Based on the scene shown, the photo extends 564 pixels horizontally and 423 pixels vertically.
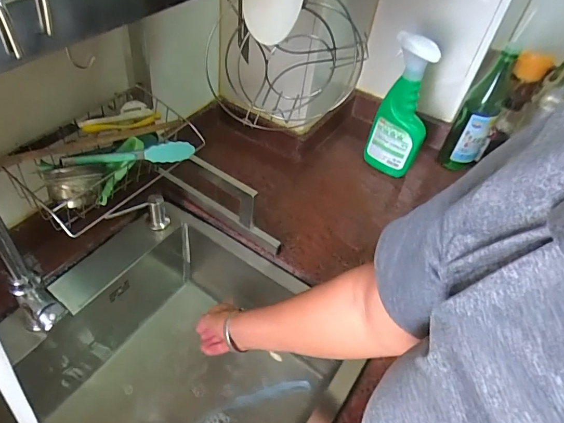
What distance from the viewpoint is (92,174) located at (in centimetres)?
51.0

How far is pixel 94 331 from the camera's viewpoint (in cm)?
67.7

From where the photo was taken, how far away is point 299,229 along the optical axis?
75.5 centimetres

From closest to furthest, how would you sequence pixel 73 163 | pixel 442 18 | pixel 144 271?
pixel 73 163 < pixel 144 271 < pixel 442 18

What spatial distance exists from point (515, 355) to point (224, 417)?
0.531 m

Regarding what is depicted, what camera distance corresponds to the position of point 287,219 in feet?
2.524

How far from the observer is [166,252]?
2.626ft

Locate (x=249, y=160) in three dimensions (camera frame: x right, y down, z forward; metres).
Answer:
(-0.081, -0.119, 0.955)

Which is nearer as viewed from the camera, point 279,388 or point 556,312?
point 556,312

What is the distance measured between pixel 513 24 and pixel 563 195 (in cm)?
106.0

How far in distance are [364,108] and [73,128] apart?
641mm

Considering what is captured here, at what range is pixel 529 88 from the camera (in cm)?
82.9

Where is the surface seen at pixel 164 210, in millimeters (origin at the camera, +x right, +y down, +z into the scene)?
(-219, -2, 732)

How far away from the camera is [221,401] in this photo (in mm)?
646

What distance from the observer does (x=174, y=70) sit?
27.83 inches

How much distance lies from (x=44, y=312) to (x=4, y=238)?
0.120 m

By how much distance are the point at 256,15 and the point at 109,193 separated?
35.2 cm

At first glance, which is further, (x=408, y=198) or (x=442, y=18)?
(x=442, y=18)

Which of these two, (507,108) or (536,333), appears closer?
(536,333)

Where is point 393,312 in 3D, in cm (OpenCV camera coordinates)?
(8.8, 8.2, 35.1)

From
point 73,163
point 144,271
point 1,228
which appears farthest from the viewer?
point 144,271

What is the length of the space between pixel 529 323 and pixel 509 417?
0.043 m

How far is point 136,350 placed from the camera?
26.25 inches
